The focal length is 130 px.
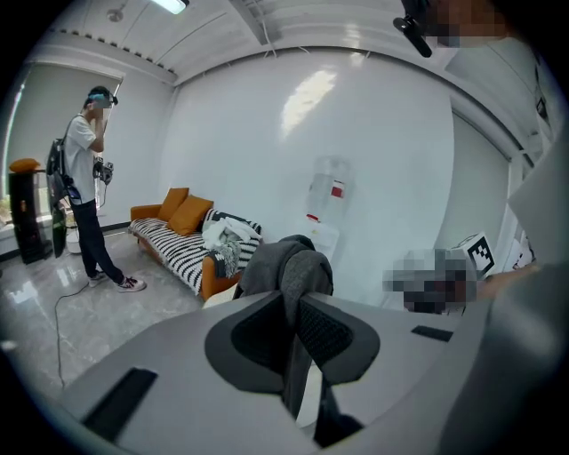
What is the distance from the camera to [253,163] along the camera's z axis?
122.6 centimetres

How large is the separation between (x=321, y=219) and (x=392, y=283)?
984mm

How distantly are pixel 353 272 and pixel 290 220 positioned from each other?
0.754 meters

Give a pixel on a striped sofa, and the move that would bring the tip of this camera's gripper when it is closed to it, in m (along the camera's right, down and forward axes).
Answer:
[177,238], offset (-1.058, 0.069, 0.982)

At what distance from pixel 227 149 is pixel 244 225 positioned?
2.974 ft

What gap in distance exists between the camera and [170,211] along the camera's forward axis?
4.506ft

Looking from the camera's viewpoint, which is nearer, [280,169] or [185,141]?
[280,169]

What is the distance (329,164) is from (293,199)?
0.452m

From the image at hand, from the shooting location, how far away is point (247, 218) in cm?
134.4

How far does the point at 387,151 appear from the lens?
0.865 m

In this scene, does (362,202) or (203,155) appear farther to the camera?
(203,155)

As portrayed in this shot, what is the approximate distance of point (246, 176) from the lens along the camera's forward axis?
127.0 centimetres

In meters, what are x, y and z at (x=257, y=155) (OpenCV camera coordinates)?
(-0.275, -0.691, 1.199)

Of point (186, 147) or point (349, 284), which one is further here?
point (186, 147)

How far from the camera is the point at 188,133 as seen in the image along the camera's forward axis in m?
1.428

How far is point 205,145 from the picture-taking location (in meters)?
1.367

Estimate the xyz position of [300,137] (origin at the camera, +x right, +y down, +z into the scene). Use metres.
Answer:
(0.135, -0.784, 1.053)

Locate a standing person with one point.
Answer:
[84, 177]

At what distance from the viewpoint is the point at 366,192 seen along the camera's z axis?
982 mm
